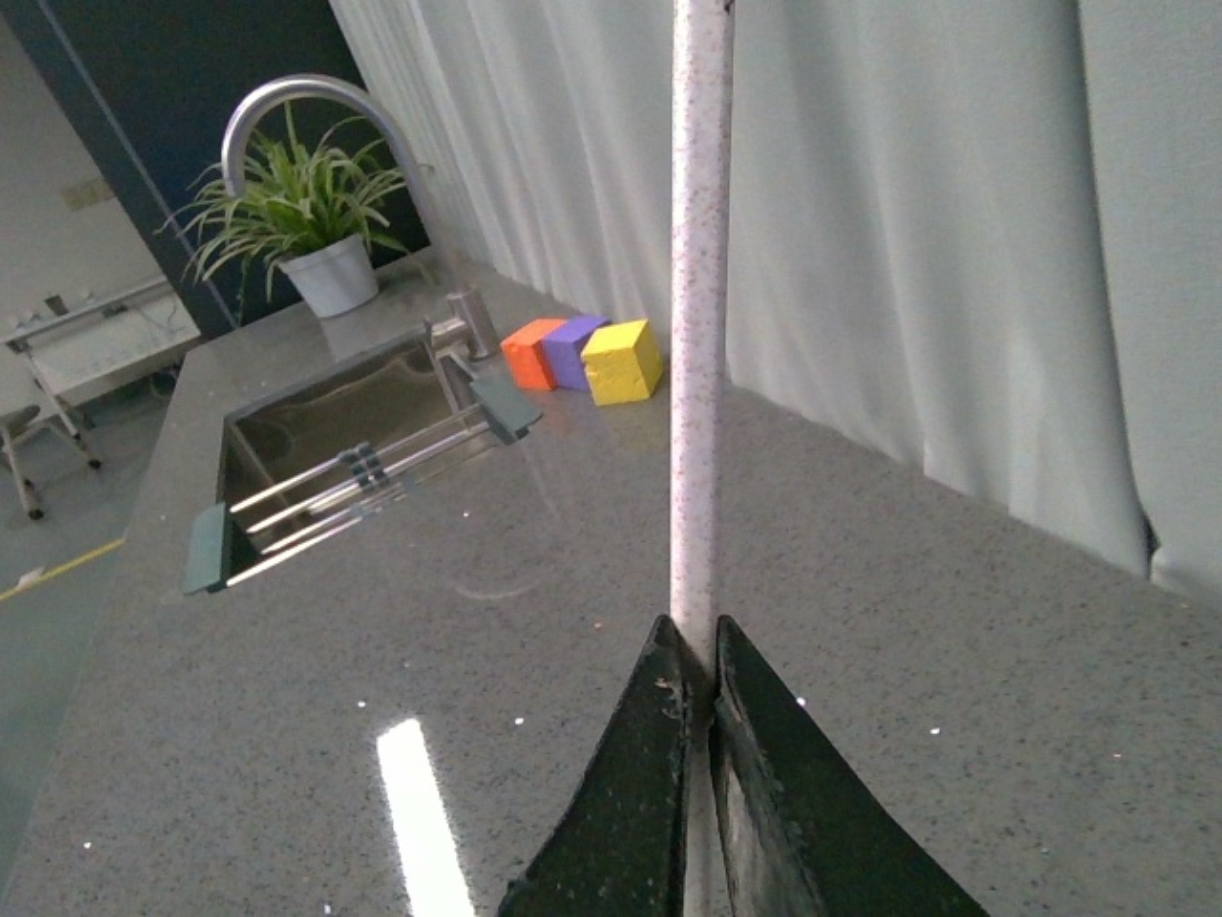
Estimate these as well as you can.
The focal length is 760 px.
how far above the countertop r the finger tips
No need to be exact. 25 cm
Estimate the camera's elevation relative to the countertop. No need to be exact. 32 cm
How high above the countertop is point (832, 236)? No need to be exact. 16 cm
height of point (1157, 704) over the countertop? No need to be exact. 0 cm
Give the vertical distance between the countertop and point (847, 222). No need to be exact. 17 cm
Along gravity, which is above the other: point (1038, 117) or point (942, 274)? point (1038, 117)
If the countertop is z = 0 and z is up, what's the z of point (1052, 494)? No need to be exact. 3 cm
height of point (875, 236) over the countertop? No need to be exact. 16 cm
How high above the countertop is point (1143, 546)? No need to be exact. 2 cm
